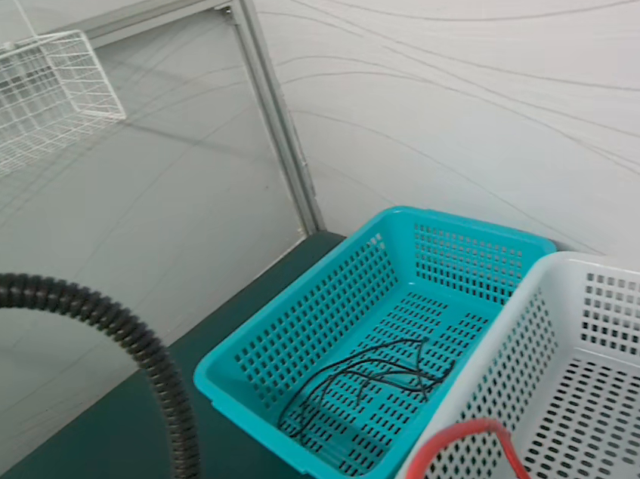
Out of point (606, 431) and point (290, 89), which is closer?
point (606, 431)

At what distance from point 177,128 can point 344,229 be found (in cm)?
31.1

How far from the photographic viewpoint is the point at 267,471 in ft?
1.809

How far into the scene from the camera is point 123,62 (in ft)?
2.379

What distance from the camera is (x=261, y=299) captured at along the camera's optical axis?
0.831m

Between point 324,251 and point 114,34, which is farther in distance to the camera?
point 324,251

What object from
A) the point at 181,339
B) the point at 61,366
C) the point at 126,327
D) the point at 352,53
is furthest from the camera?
the point at 181,339

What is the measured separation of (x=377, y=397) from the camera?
0.578 meters

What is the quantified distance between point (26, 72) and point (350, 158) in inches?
16.19

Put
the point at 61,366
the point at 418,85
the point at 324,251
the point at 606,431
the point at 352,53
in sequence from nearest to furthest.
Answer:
1. the point at 606,431
2. the point at 418,85
3. the point at 352,53
4. the point at 61,366
5. the point at 324,251

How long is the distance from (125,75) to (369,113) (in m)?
0.324

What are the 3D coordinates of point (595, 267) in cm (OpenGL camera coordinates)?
(28.7, -2.7, -49.0)

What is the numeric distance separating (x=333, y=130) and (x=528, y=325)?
17.10 inches

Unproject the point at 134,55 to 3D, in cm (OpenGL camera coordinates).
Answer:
(-23.5, 22.5, -73.2)

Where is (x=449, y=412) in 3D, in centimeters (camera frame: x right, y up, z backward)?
(10.9, -13.5, -40.3)

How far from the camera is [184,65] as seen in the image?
0.775 meters

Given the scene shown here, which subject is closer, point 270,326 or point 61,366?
point 270,326

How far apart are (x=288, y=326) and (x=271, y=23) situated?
0.424m

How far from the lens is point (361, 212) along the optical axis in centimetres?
85.2

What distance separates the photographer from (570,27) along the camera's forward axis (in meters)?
0.450

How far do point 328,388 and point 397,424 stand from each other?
0.107 meters

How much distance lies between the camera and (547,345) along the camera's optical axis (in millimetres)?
511

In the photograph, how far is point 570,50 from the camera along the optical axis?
0.458 metres
